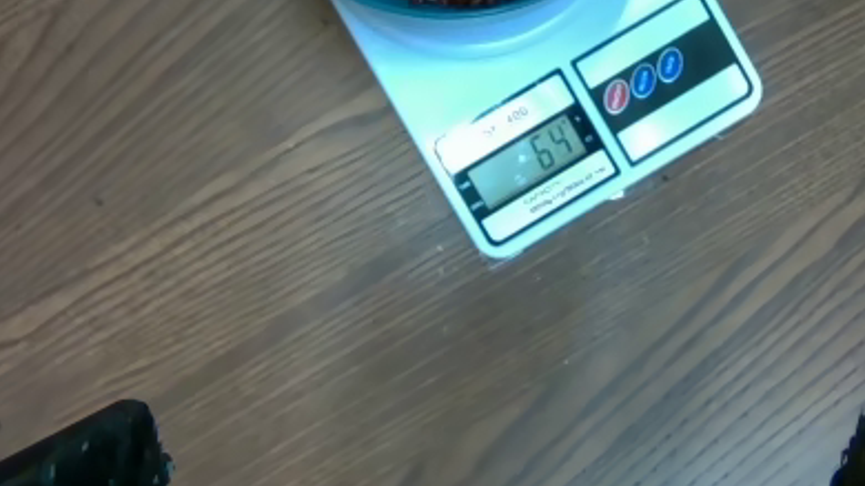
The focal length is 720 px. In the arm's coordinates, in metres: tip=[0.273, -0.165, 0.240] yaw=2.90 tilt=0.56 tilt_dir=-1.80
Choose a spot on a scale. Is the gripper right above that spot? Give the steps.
Scale: pixel (659, 87)
Where the gripper would land: (517, 314)
Error right in the picture ≈ 0.066 m
Error up in the picture ≈ 0.105 m
Picture right, in the arm's axes = (cos(yaw), sin(yaw)) = (cos(2.90), sin(2.90)) = (-0.971, 0.239)
Picture up, in the arm's axes = (-sin(yaw), cos(yaw)) = (-0.239, -0.971)
Move = error right · picture right + error up · picture up = 0.066 · (-0.971, 0.239) + 0.105 · (-0.239, -0.971) = (-0.089, -0.086) m
Target = tip + move = (0.273, -0.165) + (-0.089, -0.086) = (0.184, -0.251) m
Distance to move = √((-0.089)² + (-0.086)²) = 0.124 m
Lined up (within 0.02 m)? 0.124 ≥ 0.02, so no
